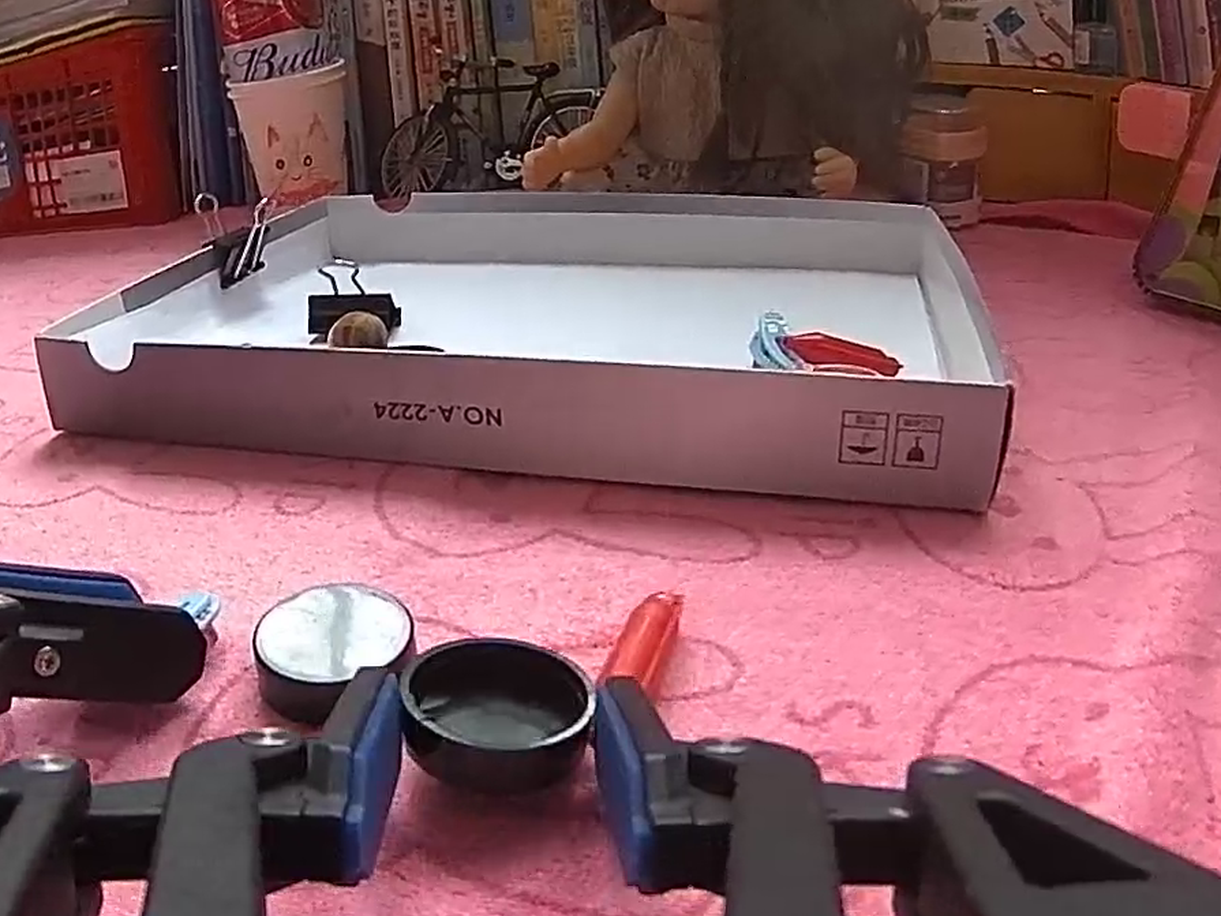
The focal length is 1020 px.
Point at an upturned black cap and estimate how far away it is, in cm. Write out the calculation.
Location: (498, 710)
Edges: (486, 792), (508, 641)
Size in the image = sqrt((508 - 486)^2 + (792 - 641)^2) = 153 px
Actual size ≈ 2.5 cm
Depth = focal length * actual size / size in the image = 1020 * 2.5 / 153 = 16.7 cm
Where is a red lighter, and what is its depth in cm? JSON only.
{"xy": [641, 635], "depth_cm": 19.7}
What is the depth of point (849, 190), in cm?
47.2
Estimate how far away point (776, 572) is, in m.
0.233
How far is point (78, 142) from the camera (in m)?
0.701
